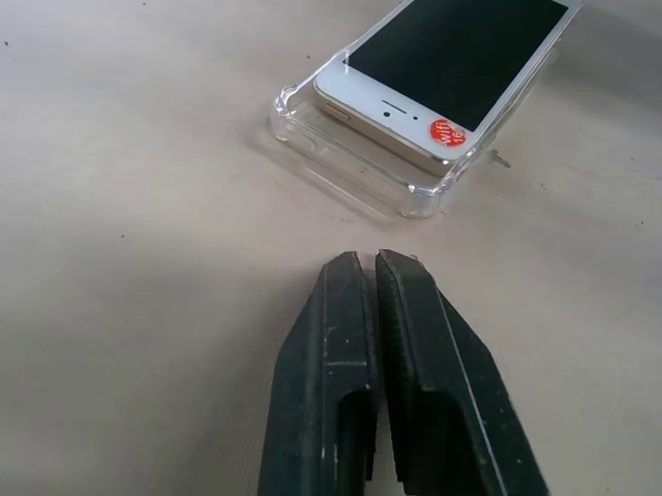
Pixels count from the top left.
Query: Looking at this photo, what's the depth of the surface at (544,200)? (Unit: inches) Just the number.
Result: 5.5
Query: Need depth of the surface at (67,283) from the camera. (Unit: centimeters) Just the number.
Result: 9.9
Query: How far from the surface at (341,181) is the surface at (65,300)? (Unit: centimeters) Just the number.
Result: 7.7
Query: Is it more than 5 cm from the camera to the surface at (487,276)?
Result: Yes.
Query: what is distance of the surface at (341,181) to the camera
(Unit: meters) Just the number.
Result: 0.117
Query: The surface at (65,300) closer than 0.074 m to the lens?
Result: No.
